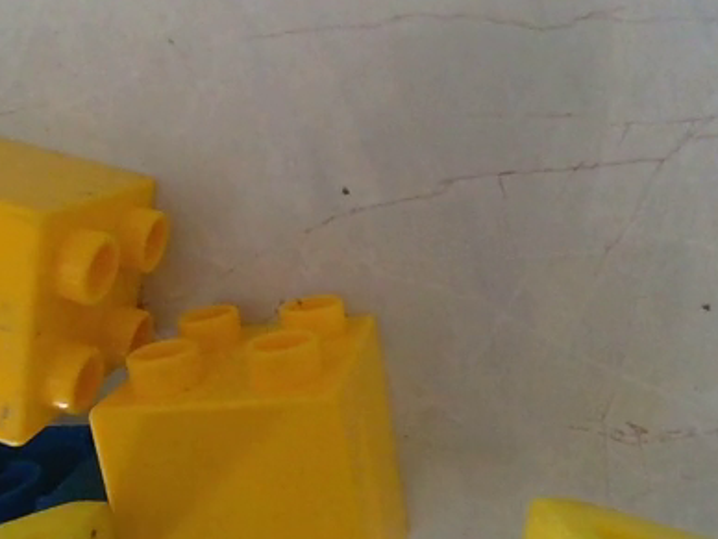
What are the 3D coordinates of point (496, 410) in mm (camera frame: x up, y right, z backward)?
(-21, 21, -111)

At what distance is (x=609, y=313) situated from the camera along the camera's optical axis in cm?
10.5

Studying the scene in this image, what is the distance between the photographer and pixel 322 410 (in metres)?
0.083

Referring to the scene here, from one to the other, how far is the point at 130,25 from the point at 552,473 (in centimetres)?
9.2

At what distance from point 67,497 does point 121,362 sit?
21mm

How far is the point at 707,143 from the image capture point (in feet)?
0.319

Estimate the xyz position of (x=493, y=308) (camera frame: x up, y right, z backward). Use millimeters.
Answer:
(-6, 19, -107)

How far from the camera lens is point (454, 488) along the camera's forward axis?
0.116 meters

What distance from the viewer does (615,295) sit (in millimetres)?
104

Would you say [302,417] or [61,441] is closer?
[302,417]

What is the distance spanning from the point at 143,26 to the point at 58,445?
0.070m

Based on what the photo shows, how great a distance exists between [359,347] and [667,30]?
0.056 m

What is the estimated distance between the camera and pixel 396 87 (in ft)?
0.334

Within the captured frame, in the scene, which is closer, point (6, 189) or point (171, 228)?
point (6, 189)

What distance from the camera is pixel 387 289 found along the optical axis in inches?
4.30

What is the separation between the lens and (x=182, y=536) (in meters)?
0.090

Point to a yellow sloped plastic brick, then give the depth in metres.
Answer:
(250,502), 0.087 metres
